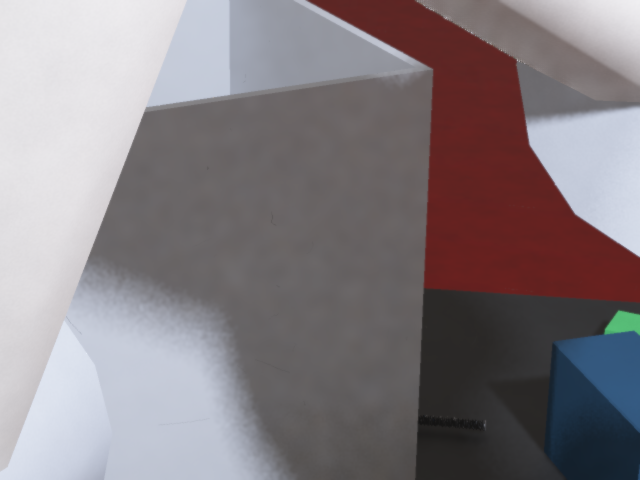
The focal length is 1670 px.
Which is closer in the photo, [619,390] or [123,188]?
[123,188]

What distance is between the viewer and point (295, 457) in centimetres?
73.9

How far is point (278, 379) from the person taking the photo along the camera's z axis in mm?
719

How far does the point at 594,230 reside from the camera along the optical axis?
116.57 inches

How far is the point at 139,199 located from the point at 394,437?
18.3cm

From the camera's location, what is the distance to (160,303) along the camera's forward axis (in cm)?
67.7

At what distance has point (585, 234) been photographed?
2.944m

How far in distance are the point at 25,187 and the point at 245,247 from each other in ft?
0.920

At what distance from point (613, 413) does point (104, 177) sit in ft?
1.285

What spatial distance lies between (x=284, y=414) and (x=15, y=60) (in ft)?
1.196

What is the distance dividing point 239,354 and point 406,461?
0.370 ft

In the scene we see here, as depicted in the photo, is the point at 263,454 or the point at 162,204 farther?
the point at 263,454

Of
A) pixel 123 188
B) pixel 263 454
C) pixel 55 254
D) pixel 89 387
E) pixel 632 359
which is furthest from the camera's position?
pixel 632 359

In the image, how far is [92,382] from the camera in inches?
20.96

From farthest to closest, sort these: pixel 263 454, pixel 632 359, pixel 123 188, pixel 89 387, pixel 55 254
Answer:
1. pixel 632 359
2. pixel 263 454
3. pixel 123 188
4. pixel 89 387
5. pixel 55 254

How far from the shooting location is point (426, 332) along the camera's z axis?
963mm

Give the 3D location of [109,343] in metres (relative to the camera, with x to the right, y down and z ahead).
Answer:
(-0.085, 0.042, 0.673)

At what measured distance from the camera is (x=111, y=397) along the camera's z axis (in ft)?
2.241

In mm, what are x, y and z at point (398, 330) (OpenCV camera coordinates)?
(35, 40, 740)

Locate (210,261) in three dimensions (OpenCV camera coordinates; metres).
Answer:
(-0.045, 0.009, 0.681)

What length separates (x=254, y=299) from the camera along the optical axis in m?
0.698

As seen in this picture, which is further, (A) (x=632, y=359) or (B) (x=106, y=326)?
(A) (x=632, y=359)

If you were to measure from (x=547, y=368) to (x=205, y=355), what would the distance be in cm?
28.7
